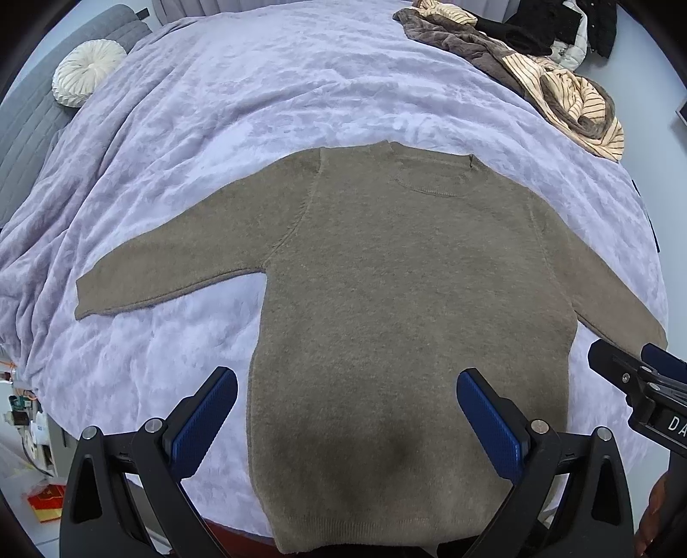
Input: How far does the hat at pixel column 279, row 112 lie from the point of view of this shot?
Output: no hat visible
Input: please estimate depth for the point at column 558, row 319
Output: 27.2 cm
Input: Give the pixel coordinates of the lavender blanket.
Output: column 257, row 99
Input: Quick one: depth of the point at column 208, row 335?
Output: 29.2 cm
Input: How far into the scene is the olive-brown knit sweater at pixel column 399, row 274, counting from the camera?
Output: 29.8 cm
